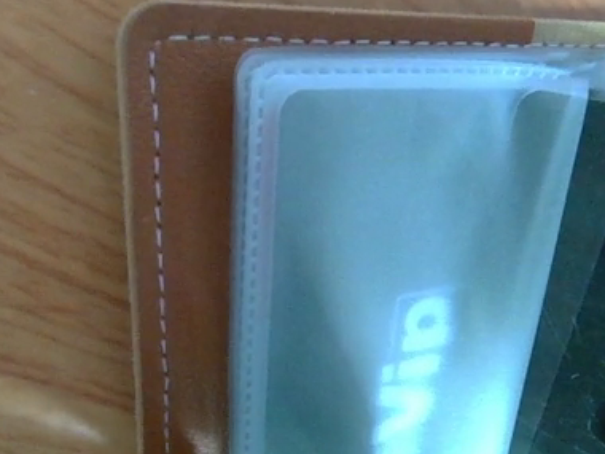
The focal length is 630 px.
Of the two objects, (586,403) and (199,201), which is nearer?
(199,201)

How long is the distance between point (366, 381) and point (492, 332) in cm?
2.3

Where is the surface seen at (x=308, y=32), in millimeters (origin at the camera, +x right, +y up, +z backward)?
(1, 24, -79)

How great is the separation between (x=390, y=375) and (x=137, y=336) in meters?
0.038

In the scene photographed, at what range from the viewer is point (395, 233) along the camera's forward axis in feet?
0.281

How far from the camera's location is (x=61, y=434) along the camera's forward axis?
0.273 feet

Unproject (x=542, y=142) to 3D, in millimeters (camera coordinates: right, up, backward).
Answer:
(34, 12, -91)

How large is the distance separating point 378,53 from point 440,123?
0.012 metres

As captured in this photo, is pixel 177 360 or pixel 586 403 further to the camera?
pixel 586 403

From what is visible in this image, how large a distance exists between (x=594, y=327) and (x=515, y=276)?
0.019 metres

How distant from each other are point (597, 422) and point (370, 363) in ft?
0.156

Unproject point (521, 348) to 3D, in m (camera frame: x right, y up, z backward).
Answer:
(0.036, -0.020, -0.103)

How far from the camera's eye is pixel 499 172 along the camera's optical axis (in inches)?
3.53

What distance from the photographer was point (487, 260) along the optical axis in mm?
94

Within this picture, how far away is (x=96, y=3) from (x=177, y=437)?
0.188 feet

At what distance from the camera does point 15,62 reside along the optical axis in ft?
0.227

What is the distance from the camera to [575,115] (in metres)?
0.092

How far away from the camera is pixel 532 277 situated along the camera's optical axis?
0.325 feet

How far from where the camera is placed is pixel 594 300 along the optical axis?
103mm

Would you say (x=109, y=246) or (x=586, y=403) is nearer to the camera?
(x=109, y=246)

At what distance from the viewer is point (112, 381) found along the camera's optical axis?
0.084 metres
